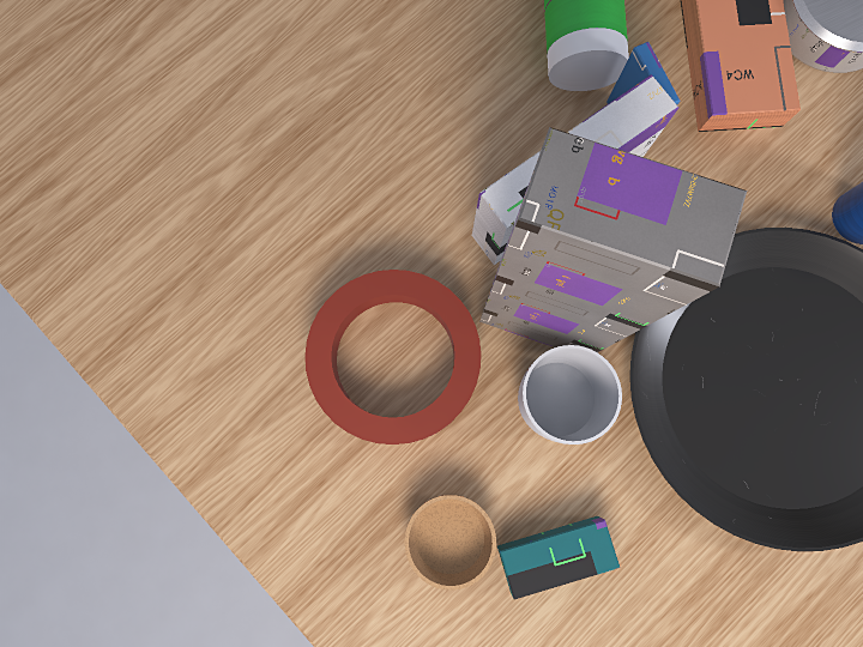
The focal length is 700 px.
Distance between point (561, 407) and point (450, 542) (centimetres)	10.8 centimeters
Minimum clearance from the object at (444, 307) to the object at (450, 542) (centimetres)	3.5 centimeters
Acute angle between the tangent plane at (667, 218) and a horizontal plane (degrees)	0°
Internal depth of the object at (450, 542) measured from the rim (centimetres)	1.8 centimeters
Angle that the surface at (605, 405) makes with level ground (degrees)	87°
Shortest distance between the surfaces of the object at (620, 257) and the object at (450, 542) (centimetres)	10.8 centimeters
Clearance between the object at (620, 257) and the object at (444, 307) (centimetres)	0.6 centimeters
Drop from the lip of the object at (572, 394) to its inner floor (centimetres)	4.8 centimeters
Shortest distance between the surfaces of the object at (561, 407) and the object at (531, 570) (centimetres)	4.9 centimeters
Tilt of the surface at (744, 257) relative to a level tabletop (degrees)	27°
